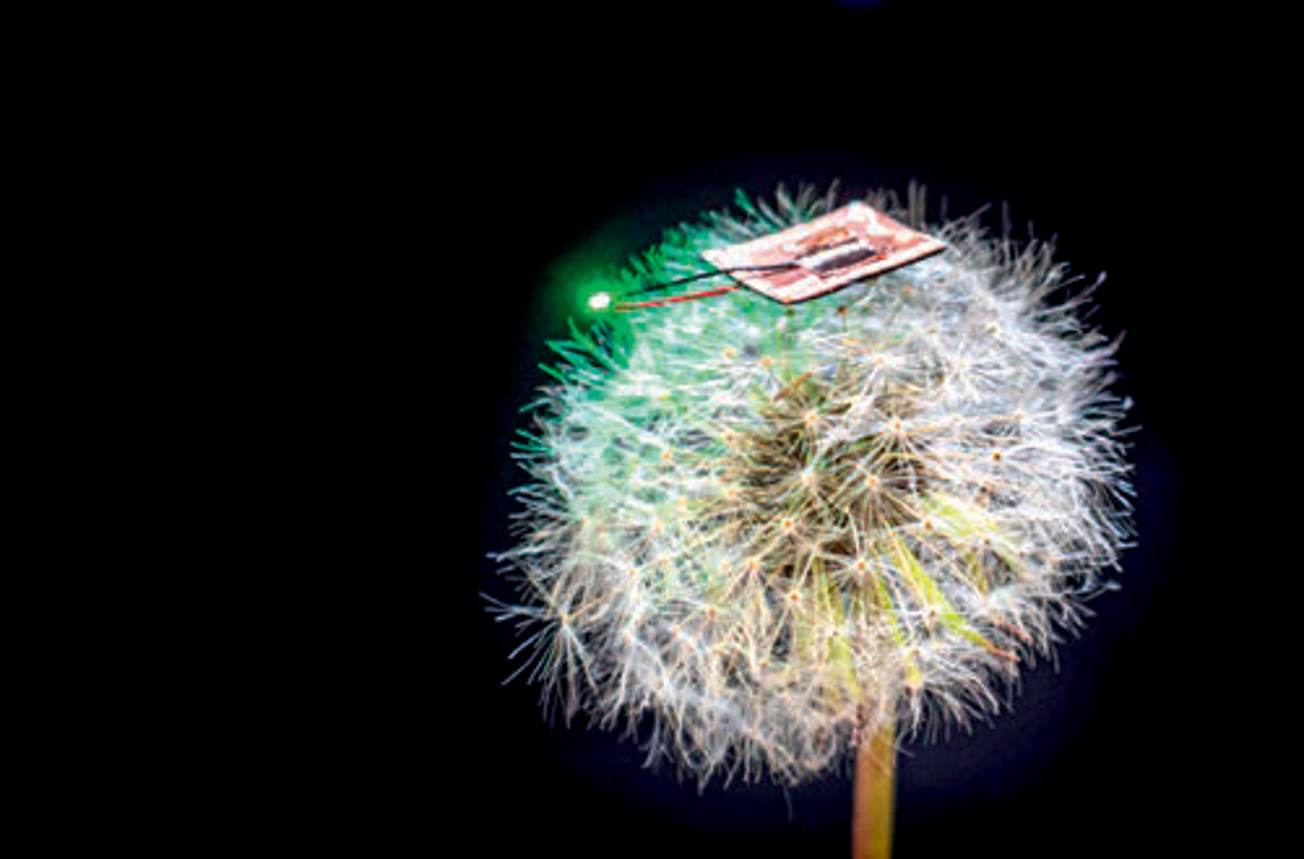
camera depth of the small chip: 3.9 in
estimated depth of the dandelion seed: 3.6 in
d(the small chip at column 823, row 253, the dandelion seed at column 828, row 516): 0.7 in
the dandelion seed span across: 1.7 in
